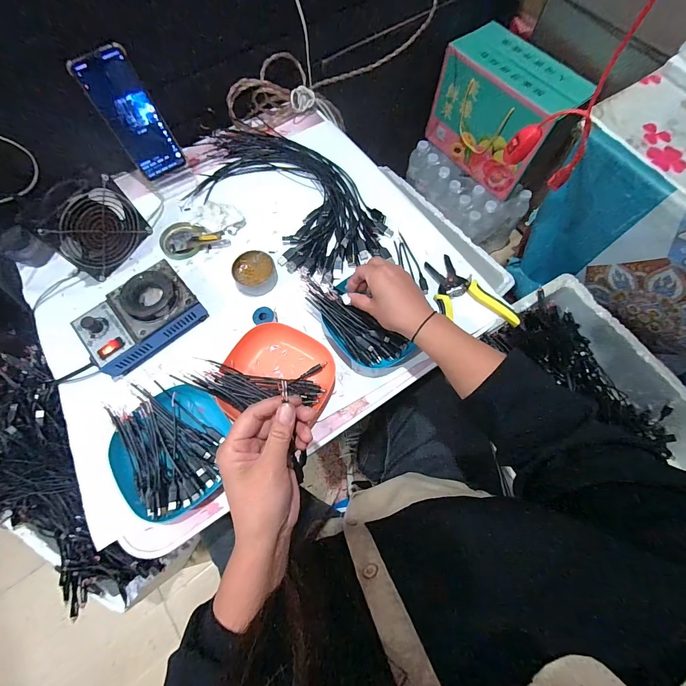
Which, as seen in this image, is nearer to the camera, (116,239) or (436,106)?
(116,239)

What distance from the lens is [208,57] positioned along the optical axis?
21.73 inches

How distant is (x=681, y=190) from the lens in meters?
0.524

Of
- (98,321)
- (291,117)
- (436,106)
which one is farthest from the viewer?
(436,106)

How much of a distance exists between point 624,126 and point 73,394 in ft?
3.197

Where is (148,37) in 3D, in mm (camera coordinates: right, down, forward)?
(-297, -465, 497)

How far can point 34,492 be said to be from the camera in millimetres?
629

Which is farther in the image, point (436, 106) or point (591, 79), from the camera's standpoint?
point (436, 106)

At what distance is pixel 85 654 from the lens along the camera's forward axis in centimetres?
100.6

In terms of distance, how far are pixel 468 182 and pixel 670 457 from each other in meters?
0.817

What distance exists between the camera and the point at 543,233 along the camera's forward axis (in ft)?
2.466

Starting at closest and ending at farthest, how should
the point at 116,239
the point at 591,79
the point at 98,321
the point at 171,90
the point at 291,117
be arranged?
1. the point at 98,321
2. the point at 116,239
3. the point at 171,90
4. the point at 291,117
5. the point at 591,79

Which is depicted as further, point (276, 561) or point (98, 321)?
point (98, 321)

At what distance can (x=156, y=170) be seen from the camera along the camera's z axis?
0.547m

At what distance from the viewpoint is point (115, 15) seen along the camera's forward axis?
18.24 inches

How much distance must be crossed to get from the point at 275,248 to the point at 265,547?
0.416 m

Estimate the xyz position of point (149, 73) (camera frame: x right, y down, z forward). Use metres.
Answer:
(-0.309, -0.430, 0.521)

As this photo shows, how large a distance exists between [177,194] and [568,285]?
0.825m

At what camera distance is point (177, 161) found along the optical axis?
0.555 meters

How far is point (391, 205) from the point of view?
549 millimetres

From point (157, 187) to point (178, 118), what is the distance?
12.9 centimetres

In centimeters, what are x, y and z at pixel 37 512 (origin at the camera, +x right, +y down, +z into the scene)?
(-60.6, 33.5, 64.6)

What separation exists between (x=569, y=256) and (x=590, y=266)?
0.050m
